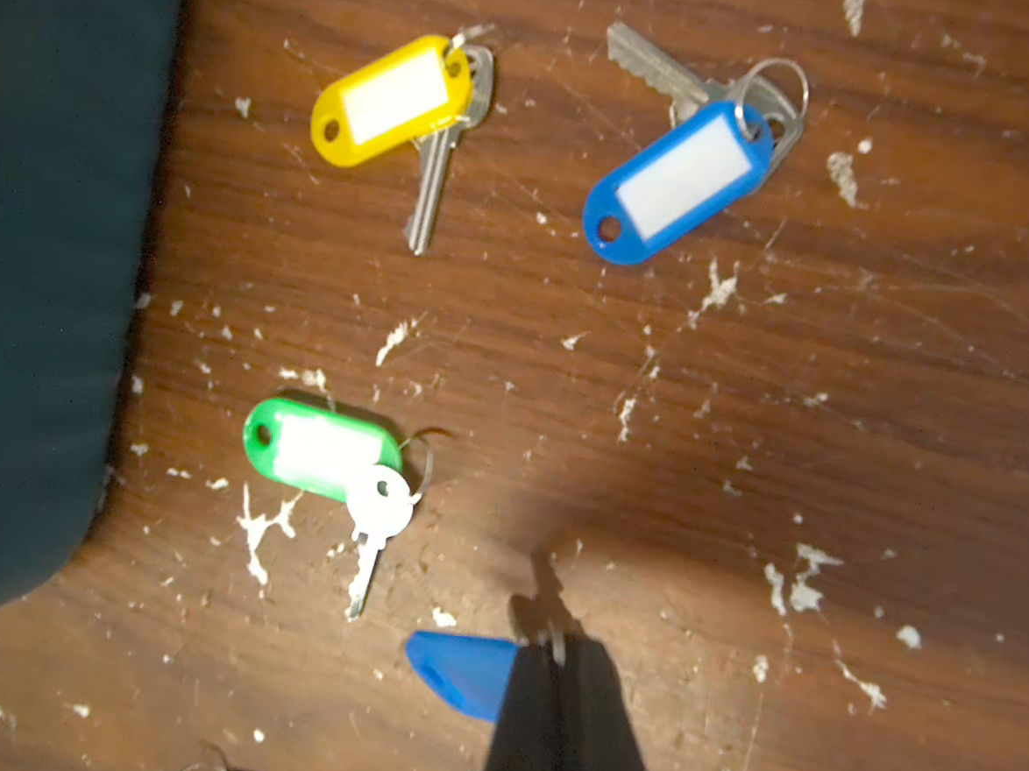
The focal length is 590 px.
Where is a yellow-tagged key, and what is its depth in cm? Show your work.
Pixel: (400, 98)
Endpoints: (315, 143), (467, 64)
Span in pixels = sqrt((467 - 315)**2 + (143 - 64)**2) = 171 px
Physical span ~ 4.9 cm
Depth = focal length * physical span / span in pixels = 590 * 4.9 / 171 = 16.9 cm
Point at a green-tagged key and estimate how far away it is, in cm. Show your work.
Pixel: (312, 449)
Endpoints: (310, 492), (334, 411)
Span in pixels = sqrt((334 - 310)**2 + (492 - 411)**2) = 84 px
Physical span ~ 2.3 cm
Depth = focal length * physical span / span in pixels = 590 * 2.3 / 84 = 16.2 cm
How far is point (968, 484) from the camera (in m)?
0.13
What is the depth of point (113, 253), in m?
0.17
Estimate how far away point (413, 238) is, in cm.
16.3
